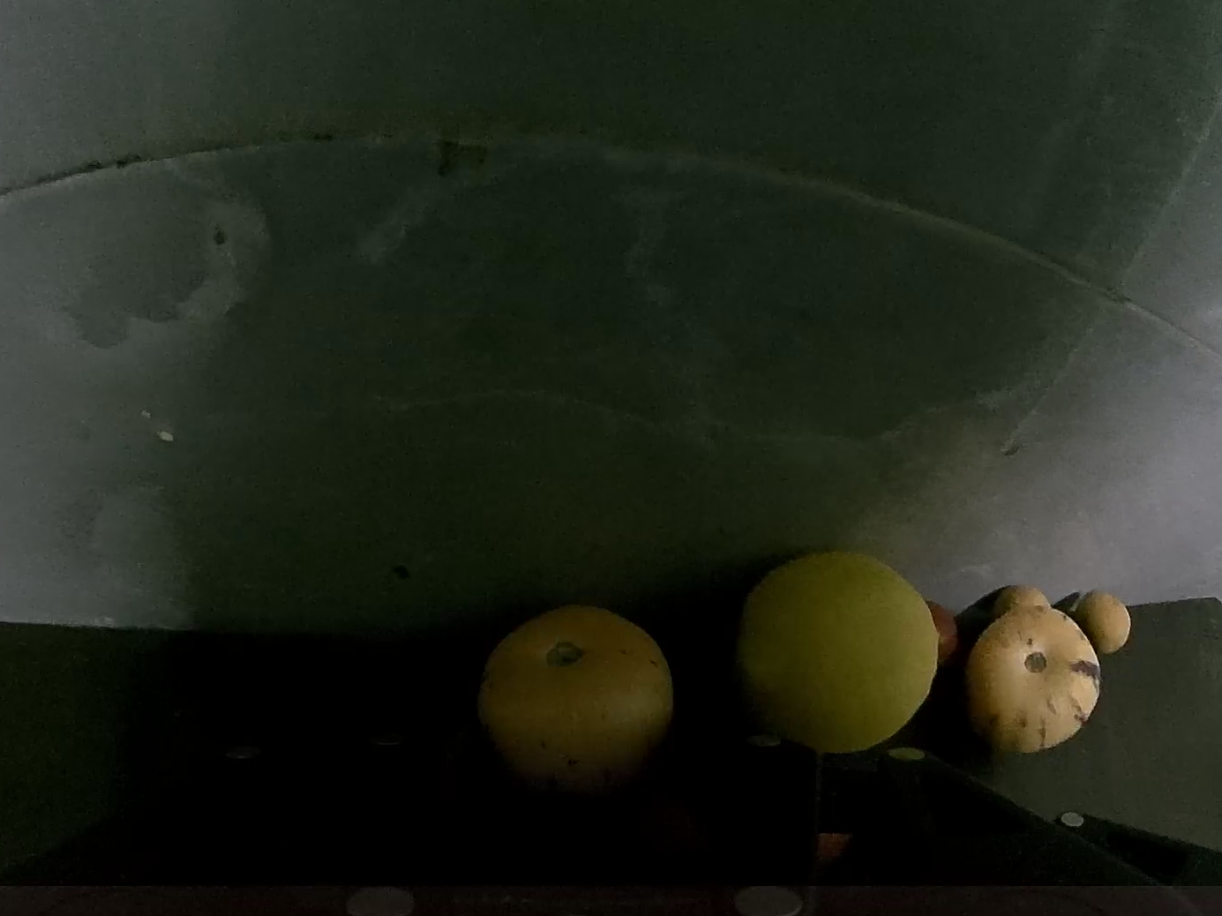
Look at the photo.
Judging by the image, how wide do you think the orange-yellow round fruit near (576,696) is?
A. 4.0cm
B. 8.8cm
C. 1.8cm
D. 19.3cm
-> A
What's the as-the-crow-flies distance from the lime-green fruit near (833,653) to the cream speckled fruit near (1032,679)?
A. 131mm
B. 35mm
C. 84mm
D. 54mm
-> C
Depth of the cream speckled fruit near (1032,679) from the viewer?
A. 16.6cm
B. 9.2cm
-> A
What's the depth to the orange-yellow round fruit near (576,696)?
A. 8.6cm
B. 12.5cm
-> B
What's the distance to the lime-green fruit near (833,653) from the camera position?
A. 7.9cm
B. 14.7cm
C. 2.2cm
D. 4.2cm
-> B
